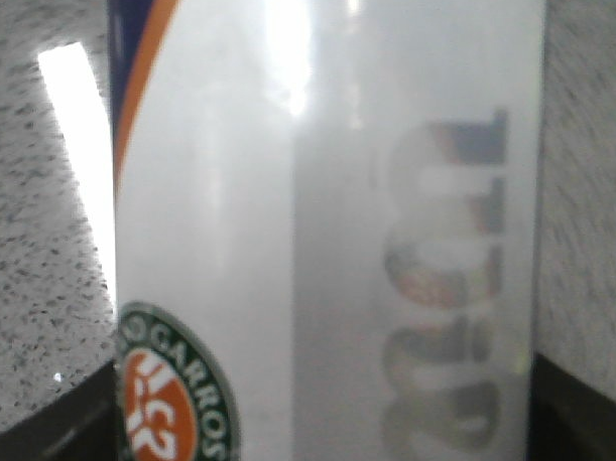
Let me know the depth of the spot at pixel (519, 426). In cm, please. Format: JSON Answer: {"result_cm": 7.6}
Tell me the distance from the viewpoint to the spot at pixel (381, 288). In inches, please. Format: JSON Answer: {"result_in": 2.5}
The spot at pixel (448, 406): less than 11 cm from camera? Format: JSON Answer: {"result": true}
